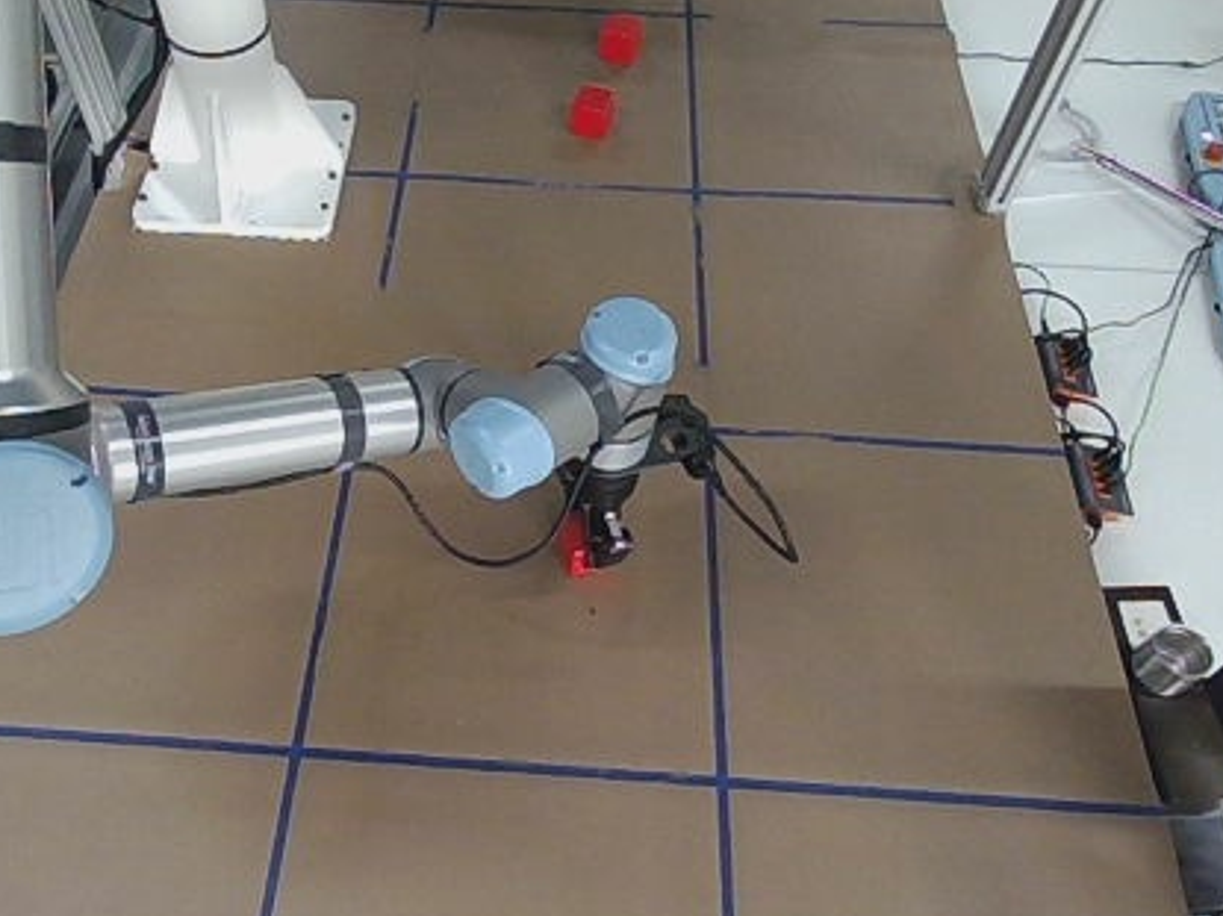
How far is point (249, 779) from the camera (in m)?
1.008
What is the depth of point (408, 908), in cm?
94.0
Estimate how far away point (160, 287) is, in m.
1.362
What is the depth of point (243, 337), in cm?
131.9
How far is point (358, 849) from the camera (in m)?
0.973
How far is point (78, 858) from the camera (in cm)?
96.9
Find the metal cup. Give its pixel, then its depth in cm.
(1168, 661), 108.5 cm
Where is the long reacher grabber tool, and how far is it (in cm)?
(1153, 184), 161.7 cm
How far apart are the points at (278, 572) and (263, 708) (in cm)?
14.6
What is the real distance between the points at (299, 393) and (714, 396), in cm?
57.5
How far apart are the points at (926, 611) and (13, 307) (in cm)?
90.0
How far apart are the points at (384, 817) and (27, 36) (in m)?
0.702
